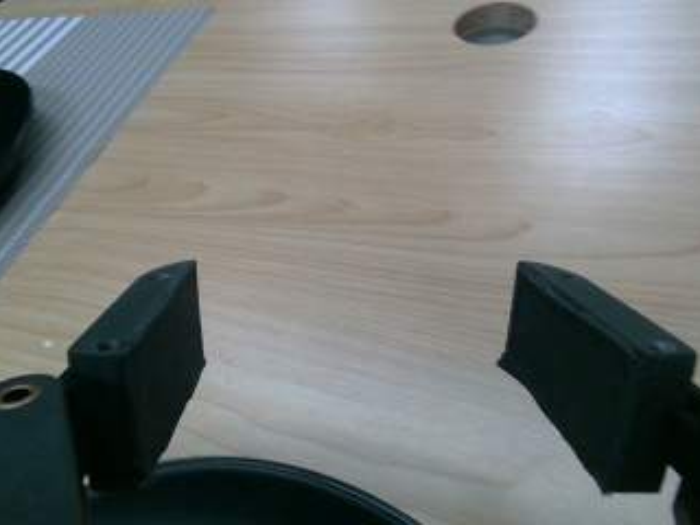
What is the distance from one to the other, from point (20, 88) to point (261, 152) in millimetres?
195

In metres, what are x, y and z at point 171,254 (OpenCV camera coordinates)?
(-0.091, -0.004, 0.236)

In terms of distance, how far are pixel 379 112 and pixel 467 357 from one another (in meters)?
0.15

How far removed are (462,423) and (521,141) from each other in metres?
0.14

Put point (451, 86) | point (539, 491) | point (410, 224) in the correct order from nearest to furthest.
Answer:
point (539, 491) < point (410, 224) < point (451, 86)

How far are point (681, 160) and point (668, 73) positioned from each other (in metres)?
0.06

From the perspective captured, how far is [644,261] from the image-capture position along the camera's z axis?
192 mm

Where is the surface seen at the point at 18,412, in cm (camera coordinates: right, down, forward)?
(-4.3, 1.9, 5.8)

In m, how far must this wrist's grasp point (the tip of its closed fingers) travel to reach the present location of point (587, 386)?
0.05

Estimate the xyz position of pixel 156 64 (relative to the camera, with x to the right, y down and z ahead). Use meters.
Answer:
(-0.149, -0.152, 0.354)

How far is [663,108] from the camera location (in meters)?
0.24

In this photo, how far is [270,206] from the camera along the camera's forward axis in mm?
244

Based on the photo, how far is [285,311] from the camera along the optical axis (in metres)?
0.21

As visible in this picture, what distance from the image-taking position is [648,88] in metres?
0.25

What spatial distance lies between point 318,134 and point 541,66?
0.426 ft

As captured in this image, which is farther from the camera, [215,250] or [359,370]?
[215,250]

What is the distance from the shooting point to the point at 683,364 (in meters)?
0.07

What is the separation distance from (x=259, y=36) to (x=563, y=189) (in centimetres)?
25.1

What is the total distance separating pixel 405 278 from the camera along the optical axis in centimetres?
20.5

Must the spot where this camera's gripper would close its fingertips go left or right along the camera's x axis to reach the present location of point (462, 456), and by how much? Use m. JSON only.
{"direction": "right", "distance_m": 0.037}

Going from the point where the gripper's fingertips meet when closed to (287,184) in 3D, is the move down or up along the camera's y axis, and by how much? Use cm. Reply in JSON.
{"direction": "up", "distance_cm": 4.8}

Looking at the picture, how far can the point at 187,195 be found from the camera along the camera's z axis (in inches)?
10.24

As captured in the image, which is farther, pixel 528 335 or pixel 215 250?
pixel 215 250

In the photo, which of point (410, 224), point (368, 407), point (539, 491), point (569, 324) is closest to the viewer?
point (569, 324)

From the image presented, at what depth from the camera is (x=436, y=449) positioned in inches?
6.46

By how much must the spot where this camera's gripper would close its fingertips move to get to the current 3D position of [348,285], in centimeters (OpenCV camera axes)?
(-0.2, 0.4, 9.5)

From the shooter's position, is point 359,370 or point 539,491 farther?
point 359,370
